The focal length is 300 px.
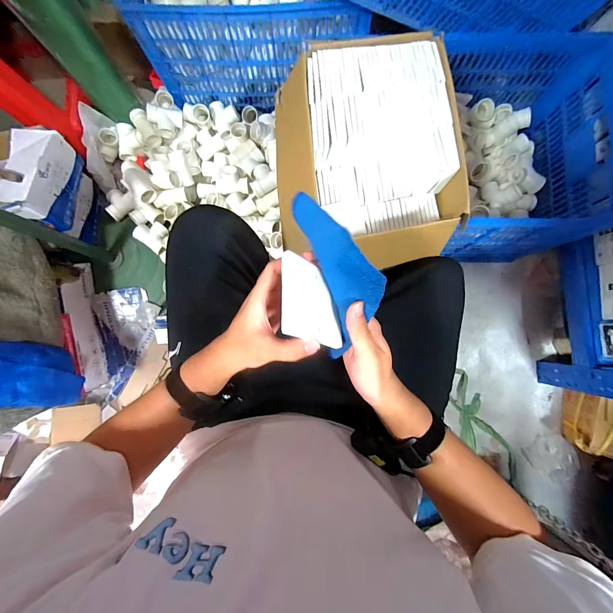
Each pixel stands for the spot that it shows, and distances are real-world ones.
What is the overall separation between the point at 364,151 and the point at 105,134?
929 millimetres

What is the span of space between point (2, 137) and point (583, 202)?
5.178 ft

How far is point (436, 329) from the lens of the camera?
0.53 metres

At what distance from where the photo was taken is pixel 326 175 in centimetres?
59.8

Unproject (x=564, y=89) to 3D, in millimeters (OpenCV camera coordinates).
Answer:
(689, -580, 799)

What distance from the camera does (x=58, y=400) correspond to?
76.8 cm

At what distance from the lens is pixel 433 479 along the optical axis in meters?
0.33

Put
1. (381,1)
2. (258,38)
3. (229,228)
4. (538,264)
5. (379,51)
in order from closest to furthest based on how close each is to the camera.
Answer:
1. (229,228)
2. (379,51)
3. (381,1)
4. (258,38)
5. (538,264)

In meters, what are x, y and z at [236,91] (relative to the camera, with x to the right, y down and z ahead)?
(-0.226, -0.700, 0.979)

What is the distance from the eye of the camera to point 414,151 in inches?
22.46

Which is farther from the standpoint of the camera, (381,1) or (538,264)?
(538,264)

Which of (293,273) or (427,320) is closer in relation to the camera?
(293,273)

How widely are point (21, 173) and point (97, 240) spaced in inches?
11.08

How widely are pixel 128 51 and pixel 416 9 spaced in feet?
3.03

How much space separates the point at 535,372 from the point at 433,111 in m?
0.95

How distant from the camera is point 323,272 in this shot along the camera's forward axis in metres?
0.33

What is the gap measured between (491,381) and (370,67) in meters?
1.00

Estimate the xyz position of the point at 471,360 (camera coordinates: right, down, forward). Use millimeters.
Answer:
(573, 188, 1044)

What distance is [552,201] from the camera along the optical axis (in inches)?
34.17

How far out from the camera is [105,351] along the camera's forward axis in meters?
1.05

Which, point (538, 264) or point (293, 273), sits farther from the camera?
point (538, 264)

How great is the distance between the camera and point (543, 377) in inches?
40.22

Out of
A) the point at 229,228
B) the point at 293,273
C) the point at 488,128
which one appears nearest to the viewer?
the point at 293,273
